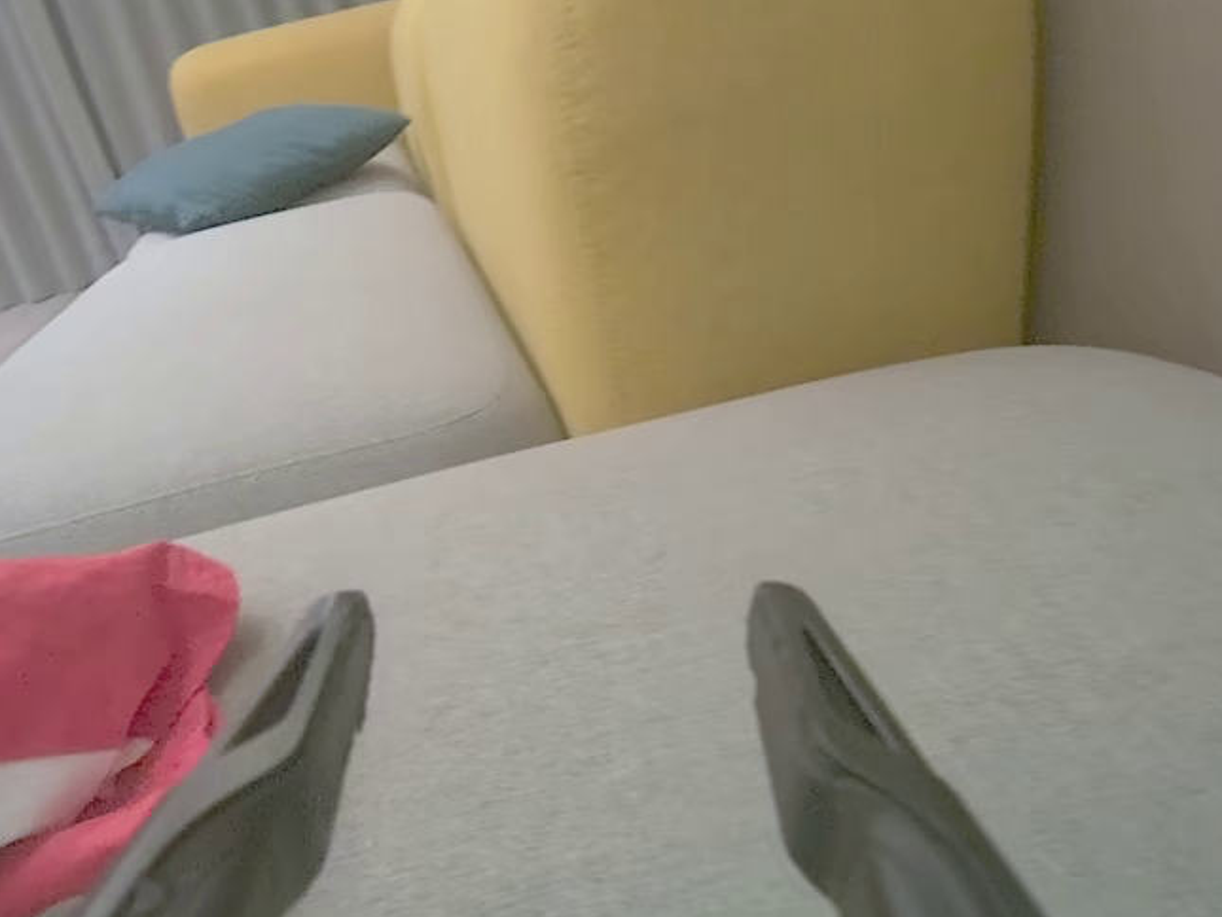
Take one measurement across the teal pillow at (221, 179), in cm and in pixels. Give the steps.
Real size ≈ 53.6 cm
Edge pixels: (119, 219), (393, 112)
Apparent size = √((393 − 119)² + (219 − 112)²) = 294 px
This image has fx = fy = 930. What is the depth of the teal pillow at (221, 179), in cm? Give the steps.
Depth = focal length × real size / apparent size = 930 × 53.6 / 294 = 169.6 cm
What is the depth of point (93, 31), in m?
3.215
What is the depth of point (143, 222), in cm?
169.8
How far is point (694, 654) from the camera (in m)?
0.292
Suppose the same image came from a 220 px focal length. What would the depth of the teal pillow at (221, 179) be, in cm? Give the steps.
Depth = focal length × real size / apparent size = 220 × 53.6 / 294 = 40.1 cm
